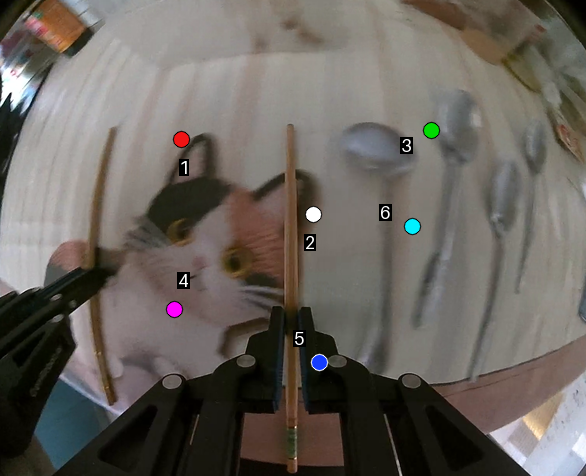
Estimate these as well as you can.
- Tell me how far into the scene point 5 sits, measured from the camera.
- 7.6 cm.
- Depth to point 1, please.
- 13.0 cm.
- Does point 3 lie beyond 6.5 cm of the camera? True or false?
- True.
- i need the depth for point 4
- 13.0 cm.
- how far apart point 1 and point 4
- 10.6 cm.
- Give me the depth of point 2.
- 12.3 cm.
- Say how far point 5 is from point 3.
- 13.7 cm.
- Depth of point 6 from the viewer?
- 11.8 cm.
